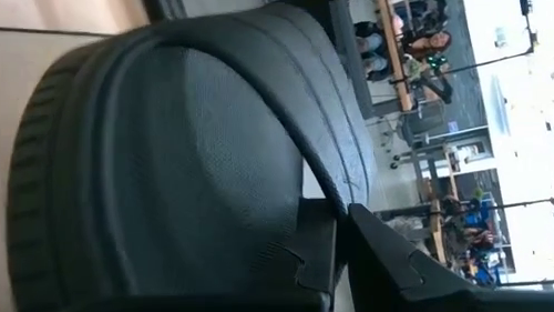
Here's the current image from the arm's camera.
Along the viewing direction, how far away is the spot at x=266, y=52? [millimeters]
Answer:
Around 103 mm.
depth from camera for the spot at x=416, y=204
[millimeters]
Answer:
Around 3811 mm.
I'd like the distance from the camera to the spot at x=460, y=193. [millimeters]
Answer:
Around 3706 mm.
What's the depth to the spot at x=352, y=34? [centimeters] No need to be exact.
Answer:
Around 280 cm.
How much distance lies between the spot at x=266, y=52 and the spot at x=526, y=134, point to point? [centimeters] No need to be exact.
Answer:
Around 415 cm.
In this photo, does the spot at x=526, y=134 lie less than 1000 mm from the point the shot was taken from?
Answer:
No.
